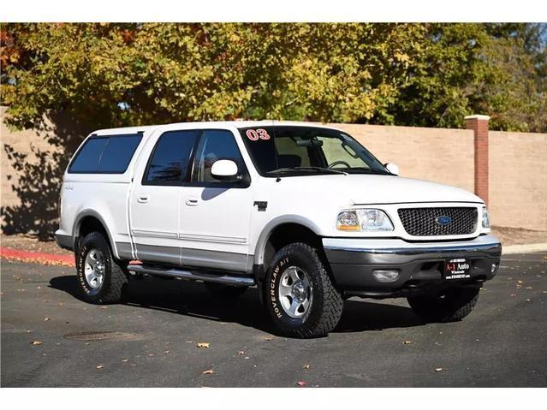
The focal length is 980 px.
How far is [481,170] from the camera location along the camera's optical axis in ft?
83.3

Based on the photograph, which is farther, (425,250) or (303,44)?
(303,44)

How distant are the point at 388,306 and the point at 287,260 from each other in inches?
111

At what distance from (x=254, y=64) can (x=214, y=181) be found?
739cm

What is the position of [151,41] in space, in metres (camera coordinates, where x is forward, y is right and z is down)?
(17.36, -2.15, -2.89)

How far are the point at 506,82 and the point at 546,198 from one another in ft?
22.8

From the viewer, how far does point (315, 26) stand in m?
18.2

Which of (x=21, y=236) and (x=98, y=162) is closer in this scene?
(x=98, y=162)

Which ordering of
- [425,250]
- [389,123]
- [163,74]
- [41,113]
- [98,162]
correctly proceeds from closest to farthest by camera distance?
[425,250], [98,162], [163,74], [41,113], [389,123]

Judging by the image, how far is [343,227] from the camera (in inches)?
352

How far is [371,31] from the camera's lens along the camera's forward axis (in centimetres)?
1989

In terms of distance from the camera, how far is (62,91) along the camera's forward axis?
61.9 feet

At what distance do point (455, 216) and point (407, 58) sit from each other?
37.8 ft

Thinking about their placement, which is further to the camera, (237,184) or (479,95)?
(479,95)

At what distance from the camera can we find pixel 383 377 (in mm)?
7293

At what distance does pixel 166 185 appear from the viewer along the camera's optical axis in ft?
36.0

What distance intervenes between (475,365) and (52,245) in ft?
44.8

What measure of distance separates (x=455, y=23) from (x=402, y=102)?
9.74 feet

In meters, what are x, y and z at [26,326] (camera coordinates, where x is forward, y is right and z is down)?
(10.27, -2.57, 1.27)

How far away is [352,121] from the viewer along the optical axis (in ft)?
95.0

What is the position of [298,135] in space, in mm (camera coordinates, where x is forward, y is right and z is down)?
(10664, 269, -752)

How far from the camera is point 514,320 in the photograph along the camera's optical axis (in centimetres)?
1026

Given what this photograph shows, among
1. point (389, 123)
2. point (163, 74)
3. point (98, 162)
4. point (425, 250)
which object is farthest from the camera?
point (389, 123)
